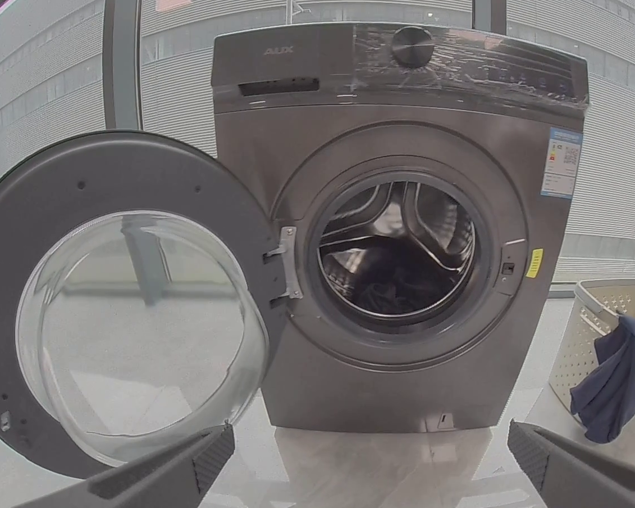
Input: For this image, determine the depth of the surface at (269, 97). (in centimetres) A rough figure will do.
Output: about 41 centimetres
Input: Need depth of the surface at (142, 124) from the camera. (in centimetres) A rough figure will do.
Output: about 121 centimetres
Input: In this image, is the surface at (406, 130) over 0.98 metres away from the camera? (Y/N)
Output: N
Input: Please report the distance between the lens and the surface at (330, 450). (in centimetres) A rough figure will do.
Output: about 61 centimetres
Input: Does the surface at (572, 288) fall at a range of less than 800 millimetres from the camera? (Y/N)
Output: N
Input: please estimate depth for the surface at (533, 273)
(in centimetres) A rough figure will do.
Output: about 43 centimetres
